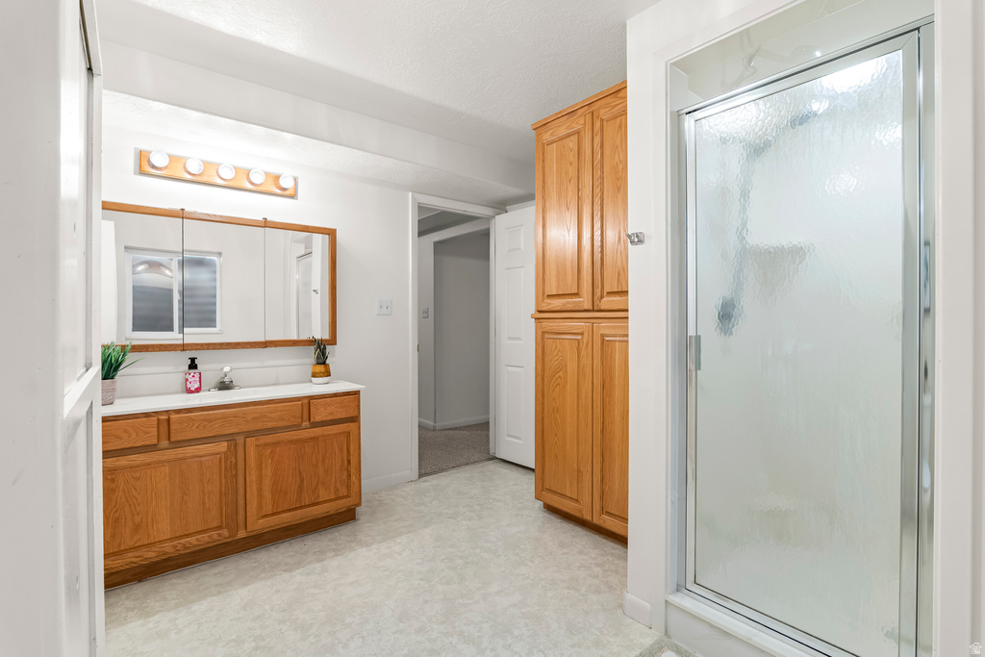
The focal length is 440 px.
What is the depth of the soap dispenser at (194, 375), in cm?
228.1
